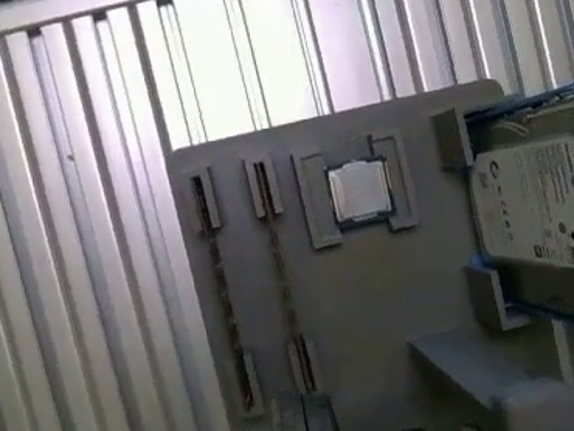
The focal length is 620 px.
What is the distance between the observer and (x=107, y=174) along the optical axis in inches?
14.21

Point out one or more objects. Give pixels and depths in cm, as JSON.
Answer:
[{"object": "holder", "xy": [380, 310], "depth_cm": 37.0}]

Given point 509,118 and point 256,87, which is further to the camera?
point 256,87

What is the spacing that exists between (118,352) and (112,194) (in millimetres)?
95

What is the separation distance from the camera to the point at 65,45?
0.356 m

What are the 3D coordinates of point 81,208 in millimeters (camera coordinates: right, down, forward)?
(-123, -4, 361)

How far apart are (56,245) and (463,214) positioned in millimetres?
244

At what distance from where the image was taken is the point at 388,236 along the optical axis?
0.369m

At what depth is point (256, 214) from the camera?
0.358m

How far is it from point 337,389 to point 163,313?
11.4cm

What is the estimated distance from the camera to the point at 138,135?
361 mm

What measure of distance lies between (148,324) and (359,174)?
0.505 ft

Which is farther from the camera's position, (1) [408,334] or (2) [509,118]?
(1) [408,334]

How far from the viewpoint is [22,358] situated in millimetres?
358

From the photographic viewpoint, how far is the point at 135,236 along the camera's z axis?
36.3 cm

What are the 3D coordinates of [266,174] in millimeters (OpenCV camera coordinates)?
(-12, -23, 344)

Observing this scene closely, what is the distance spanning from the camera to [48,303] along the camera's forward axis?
14.15 inches

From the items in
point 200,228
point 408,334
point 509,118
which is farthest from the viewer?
point 408,334
